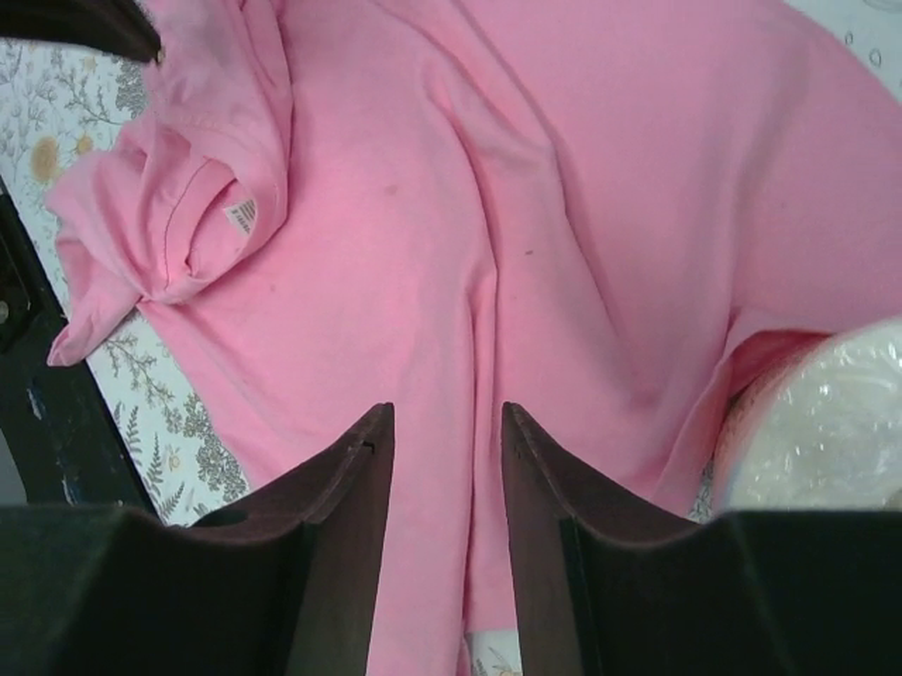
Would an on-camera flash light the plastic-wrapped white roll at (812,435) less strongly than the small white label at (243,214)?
no
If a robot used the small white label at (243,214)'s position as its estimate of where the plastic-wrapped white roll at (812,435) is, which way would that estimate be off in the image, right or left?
left
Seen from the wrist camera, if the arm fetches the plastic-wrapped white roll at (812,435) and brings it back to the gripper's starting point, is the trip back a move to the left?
yes
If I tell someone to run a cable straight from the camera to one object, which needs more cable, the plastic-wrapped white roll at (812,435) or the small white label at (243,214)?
the small white label
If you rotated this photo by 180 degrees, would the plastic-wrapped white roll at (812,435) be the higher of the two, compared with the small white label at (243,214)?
yes
